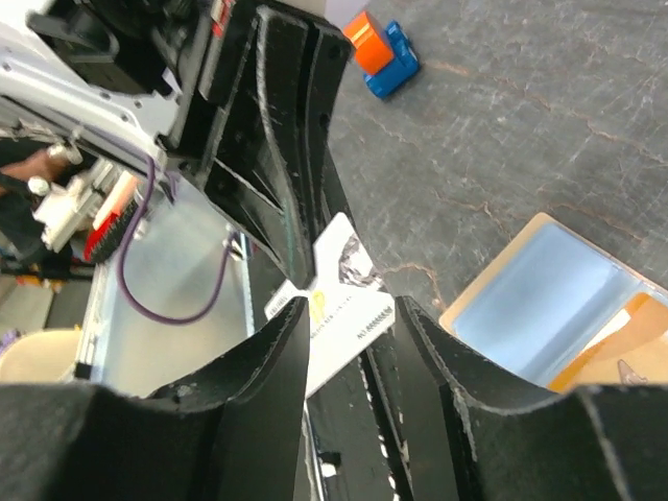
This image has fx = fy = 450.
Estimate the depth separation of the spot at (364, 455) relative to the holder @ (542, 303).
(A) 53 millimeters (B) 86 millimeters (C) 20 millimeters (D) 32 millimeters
A
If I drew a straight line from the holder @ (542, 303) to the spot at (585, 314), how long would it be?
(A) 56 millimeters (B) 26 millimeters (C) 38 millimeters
B
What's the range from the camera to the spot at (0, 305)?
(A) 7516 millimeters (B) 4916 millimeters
B
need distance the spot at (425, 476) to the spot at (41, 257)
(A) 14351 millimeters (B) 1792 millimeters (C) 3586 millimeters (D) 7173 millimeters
B
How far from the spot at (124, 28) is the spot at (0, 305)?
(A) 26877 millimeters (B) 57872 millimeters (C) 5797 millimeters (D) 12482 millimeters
C
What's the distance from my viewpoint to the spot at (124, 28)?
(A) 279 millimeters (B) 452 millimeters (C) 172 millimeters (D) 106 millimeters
A
